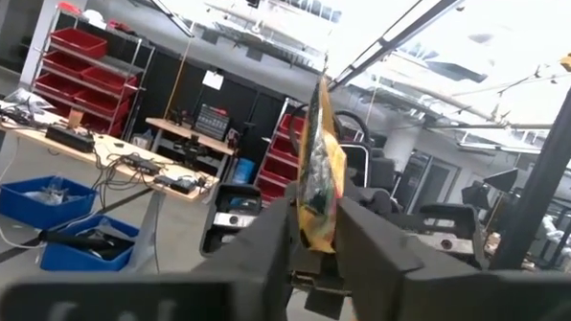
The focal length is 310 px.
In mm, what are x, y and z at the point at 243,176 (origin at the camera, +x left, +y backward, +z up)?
(599, -4473, -234)

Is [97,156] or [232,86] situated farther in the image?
[232,86]

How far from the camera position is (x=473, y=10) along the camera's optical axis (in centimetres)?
318.2

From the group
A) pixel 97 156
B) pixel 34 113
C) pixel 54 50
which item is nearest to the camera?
pixel 97 156

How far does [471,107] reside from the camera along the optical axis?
444.3 centimetres

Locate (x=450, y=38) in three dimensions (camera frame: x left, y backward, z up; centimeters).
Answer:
(-201.3, -374.1, 148.2)

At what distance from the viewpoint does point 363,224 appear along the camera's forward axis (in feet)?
0.270

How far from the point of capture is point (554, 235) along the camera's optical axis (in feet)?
15.083

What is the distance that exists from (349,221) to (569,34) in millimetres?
4113

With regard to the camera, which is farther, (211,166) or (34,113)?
(211,166)

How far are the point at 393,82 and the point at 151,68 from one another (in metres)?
3.676

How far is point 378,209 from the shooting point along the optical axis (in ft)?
0.648

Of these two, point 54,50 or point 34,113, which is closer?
point 34,113

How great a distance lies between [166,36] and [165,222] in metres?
3.042

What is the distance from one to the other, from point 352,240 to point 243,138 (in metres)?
4.578

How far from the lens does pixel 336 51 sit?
14.180 ft

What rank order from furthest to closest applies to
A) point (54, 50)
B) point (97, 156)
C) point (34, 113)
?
point (54, 50) > point (34, 113) > point (97, 156)

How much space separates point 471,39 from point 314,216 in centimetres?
436.0

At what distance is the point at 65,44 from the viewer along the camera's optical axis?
4.182 metres

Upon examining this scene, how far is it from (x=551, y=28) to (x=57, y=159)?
17.181ft

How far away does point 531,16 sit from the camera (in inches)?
115.93

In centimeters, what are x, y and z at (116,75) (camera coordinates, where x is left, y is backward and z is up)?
(237.0, -431.0, 119.5)

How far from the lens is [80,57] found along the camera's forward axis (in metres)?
4.240
